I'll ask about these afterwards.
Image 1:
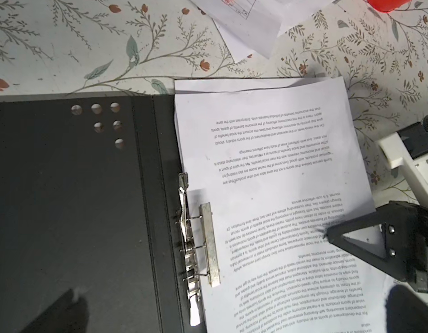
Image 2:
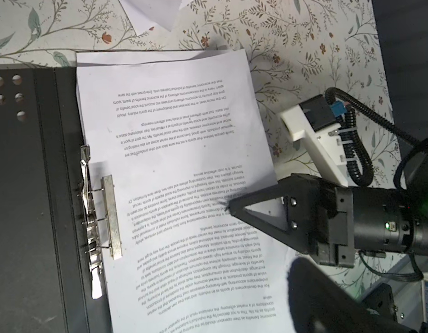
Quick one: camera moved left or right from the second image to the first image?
Left.
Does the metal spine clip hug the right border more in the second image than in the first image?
No.
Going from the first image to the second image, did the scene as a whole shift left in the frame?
Yes.
